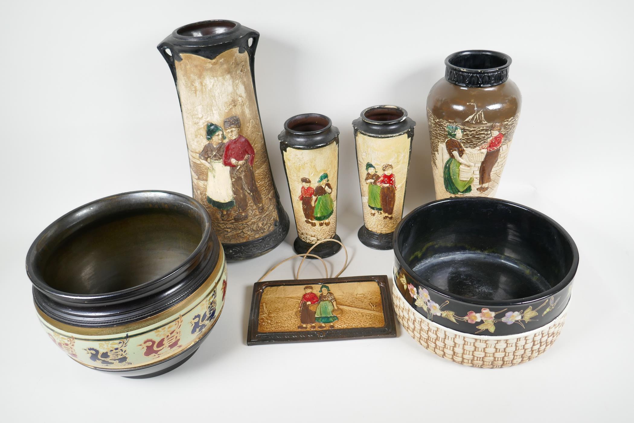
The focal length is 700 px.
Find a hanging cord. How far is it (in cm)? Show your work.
Position in the image: (312, 255)
Endpoints: (257, 281), (347, 252)
Size in the image = √((347 − 257)² + (281 − 252)²) = 95 px
Actual size ≈ 14.0 cm
Distance from the camera = focal length × actual size / size in the image = 700 × 14.0 / 95 = 103.2 cm
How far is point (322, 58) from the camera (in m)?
1.052
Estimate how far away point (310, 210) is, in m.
1.019
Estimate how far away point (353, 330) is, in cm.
90.8
